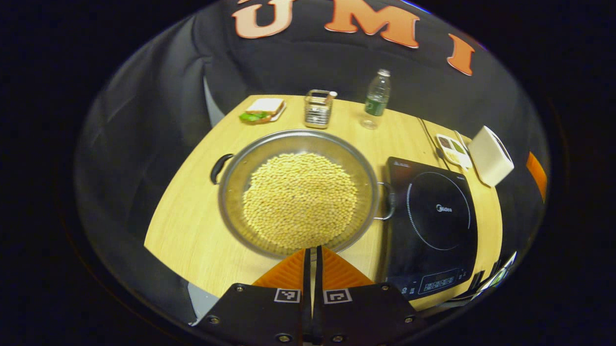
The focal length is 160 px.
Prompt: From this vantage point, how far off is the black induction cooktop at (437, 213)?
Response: 21.3 cm.

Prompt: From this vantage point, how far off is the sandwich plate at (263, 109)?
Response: 43.4 cm.

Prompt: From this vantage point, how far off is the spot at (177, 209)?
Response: 26.9 cm.

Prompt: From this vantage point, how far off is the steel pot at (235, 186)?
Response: 26.5 cm.

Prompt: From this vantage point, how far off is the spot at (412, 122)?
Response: 50.4 cm.

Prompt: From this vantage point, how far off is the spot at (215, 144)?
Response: 41.1 cm.

